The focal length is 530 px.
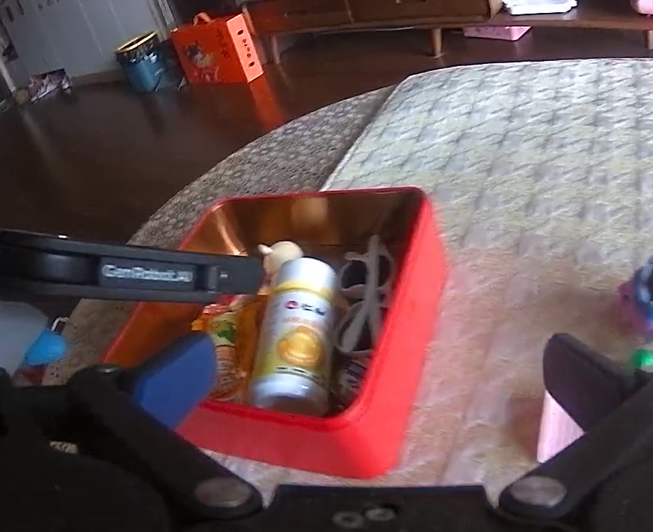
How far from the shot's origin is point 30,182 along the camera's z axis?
2.47 m

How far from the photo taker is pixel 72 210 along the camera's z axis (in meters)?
1.99

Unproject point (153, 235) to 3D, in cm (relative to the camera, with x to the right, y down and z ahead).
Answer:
(-19.1, -3.0, 56.5)

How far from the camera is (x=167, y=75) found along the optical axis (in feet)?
8.87

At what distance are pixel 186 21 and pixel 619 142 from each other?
261.0cm

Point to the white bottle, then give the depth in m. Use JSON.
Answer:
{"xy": [296, 334], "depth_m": 0.307}

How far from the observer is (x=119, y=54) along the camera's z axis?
8.732 feet

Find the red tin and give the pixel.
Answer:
(393, 298)

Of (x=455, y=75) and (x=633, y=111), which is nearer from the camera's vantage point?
(x=633, y=111)

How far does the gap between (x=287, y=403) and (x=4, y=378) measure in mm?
207

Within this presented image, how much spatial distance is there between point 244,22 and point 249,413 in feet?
7.47

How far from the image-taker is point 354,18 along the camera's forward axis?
1.93m

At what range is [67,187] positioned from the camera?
2.19m

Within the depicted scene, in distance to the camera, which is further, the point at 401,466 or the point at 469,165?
the point at 469,165

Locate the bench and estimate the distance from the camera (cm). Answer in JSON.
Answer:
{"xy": [608, 169], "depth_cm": 39.6}

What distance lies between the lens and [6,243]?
0.514ft

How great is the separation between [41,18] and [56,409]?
442.8 centimetres

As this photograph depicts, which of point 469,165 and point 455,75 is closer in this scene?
point 469,165

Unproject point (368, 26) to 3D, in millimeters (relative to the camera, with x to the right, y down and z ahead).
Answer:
(152, -924, 1930)

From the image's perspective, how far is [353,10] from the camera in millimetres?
1904
